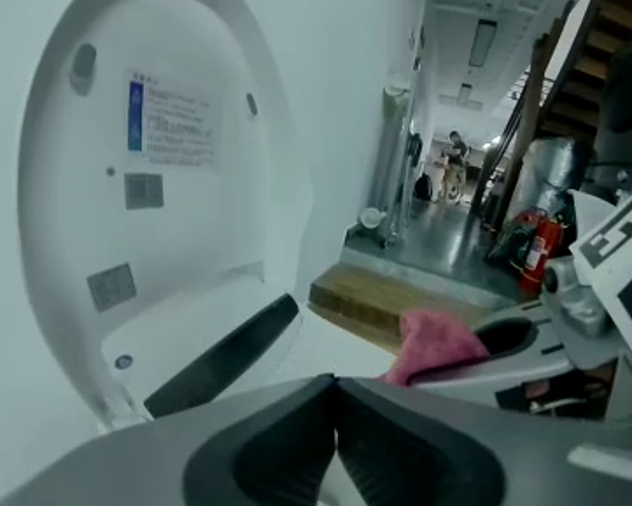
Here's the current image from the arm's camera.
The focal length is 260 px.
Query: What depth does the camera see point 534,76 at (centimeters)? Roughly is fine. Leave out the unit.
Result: 203
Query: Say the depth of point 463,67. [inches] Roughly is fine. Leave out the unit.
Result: 126
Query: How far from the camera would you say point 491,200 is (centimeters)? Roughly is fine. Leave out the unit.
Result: 302
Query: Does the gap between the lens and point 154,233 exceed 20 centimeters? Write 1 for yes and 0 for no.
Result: 1
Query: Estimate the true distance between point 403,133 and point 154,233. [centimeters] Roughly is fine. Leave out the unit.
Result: 143
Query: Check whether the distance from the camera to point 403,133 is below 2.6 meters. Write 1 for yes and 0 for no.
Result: 1
